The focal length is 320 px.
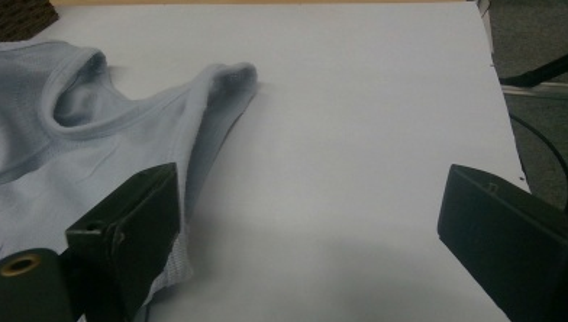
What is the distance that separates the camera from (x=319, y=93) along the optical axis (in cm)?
27.6

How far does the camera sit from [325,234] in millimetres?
191

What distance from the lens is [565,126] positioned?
1104 mm

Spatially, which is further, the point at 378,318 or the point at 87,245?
the point at 378,318

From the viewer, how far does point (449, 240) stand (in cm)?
9.1

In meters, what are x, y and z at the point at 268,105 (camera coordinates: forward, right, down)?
(0.273, -0.013, -0.048)

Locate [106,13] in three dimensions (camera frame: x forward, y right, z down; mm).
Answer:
(447, -256, -212)

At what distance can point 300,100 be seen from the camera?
0.894 ft

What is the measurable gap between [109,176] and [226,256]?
11.3cm

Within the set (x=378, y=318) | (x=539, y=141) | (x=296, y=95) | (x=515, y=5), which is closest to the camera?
(x=378, y=318)

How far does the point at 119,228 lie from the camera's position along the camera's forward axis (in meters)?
0.061

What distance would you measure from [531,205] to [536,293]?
0.019m

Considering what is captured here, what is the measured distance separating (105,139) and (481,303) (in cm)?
28.3

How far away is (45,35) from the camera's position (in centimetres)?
42.4

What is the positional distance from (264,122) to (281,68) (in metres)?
0.075

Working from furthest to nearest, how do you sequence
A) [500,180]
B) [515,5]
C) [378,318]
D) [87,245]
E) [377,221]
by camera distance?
[515,5]
[377,221]
[378,318]
[500,180]
[87,245]

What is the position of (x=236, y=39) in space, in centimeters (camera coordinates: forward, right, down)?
(35.5, -5.3, -13.7)

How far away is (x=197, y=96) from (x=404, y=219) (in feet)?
0.557

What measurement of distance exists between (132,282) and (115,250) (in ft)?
0.033

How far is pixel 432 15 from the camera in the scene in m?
0.342

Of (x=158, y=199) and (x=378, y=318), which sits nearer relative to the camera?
(x=158, y=199)

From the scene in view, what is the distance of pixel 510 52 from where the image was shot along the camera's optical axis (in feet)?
4.313

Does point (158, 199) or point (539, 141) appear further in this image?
point (539, 141)
